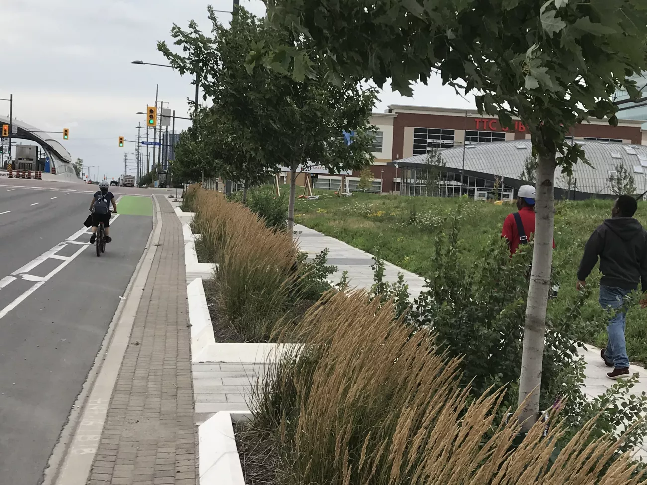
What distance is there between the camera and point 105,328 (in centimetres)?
826

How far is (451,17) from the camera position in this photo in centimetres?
250

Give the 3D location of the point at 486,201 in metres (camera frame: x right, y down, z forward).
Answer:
(7.18, -1.80, 28.78)

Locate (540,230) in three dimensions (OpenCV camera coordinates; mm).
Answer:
(1016, -58, 3055)

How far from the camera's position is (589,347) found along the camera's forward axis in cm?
766

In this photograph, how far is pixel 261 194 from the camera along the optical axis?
68.9ft

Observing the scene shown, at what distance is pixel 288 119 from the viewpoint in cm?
940

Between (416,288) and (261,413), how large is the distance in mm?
6977

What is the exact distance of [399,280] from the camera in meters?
5.15

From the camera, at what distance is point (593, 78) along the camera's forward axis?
2328mm

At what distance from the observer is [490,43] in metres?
2.53

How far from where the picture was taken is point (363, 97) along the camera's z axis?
10.2m

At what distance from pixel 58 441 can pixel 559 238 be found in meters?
11.9

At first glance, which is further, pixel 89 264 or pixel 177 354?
pixel 89 264

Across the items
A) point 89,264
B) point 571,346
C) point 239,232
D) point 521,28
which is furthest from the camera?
point 89,264

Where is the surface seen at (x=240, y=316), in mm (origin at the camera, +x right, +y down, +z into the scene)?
(-935, 832, 7324)

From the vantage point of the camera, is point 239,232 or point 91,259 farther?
point 91,259

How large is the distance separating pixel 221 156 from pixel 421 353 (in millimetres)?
14870

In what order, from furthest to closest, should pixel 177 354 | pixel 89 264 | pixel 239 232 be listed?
pixel 89 264, pixel 239 232, pixel 177 354

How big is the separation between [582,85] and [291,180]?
27.2ft

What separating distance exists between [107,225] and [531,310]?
14.1 meters

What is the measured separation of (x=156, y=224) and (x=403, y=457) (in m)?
24.7

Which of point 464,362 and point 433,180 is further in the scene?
point 433,180
